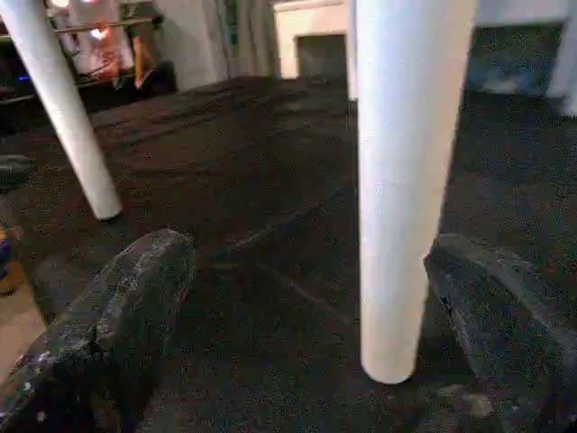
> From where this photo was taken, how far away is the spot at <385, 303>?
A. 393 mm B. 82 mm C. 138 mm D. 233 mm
C.
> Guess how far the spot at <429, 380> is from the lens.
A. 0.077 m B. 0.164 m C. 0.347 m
B.
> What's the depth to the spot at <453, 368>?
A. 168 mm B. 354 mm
A.
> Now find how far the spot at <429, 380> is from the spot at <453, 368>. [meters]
0.014 m.
